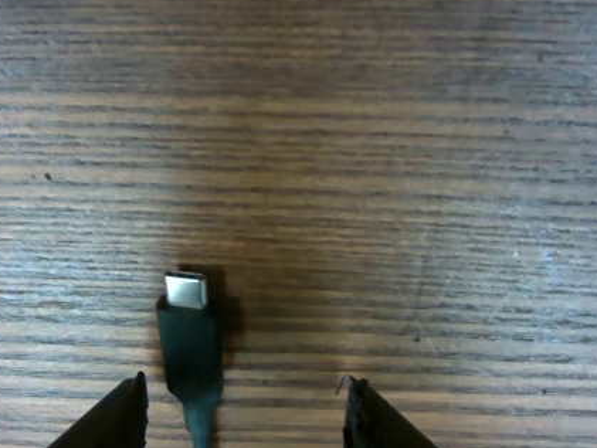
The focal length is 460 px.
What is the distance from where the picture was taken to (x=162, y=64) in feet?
0.232

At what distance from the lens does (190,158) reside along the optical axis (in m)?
0.078

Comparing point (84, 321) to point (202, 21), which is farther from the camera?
point (84, 321)

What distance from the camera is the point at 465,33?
7.2 cm

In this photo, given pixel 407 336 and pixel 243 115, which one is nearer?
pixel 243 115

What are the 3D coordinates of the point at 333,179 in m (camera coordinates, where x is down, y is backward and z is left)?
(-0.008, -0.081, -0.006)

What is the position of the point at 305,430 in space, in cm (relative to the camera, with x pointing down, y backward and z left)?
(4.9, -10.8, -0.1)

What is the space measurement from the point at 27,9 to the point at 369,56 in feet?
0.173

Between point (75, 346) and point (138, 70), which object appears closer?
point (138, 70)

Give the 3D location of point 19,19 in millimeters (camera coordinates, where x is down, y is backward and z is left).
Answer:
(-32, -66, 43)

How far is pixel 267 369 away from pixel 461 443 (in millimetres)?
51

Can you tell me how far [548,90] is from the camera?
7.6 centimetres

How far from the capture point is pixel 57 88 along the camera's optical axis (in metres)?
0.071

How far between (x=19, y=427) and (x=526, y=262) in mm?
120

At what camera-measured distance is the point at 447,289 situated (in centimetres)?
9.2

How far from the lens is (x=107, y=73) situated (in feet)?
0.232

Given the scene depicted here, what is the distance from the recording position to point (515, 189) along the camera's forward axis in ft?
0.273

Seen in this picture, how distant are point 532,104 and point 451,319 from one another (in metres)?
0.043

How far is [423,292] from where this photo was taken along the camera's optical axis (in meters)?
0.092

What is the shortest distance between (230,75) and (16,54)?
0.113ft

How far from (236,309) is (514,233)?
0.054 m
